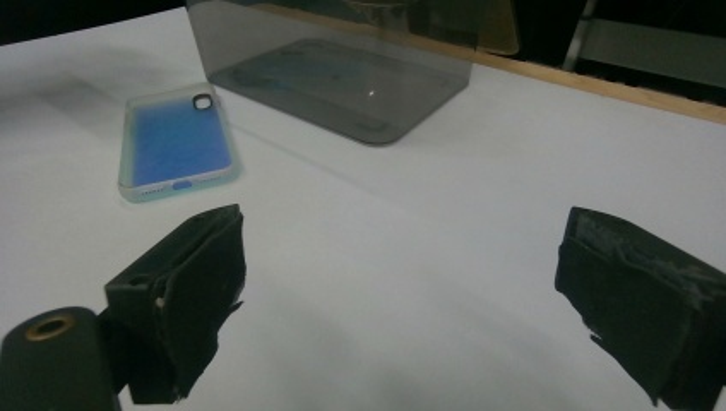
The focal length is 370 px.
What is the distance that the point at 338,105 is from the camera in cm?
27.6

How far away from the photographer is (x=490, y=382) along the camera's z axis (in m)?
0.15

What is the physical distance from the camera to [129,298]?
2.40 inches

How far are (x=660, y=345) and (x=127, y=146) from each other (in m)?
0.32

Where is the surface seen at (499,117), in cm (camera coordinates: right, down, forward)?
(11.9, -7.7, 32.0)

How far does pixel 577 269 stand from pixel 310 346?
0.392 feet

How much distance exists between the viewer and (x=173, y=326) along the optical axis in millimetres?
64

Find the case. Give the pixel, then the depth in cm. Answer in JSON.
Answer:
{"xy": [175, 141], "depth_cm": 28.7}

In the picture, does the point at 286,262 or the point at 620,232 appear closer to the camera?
the point at 620,232

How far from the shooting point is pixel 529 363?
159 millimetres

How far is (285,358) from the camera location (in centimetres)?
16.1

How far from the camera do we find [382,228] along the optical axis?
21.9cm

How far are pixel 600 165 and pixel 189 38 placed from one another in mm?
480

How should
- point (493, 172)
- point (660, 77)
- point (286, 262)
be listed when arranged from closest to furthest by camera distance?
point (286, 262)
point (493, 172)
point (660, 77)

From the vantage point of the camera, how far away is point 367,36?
0.756ft

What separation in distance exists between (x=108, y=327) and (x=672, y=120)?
1.354 ft

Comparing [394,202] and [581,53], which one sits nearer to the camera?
[394,202]

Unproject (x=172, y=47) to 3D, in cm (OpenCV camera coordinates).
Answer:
(-22.9, -19.3, 44.7)
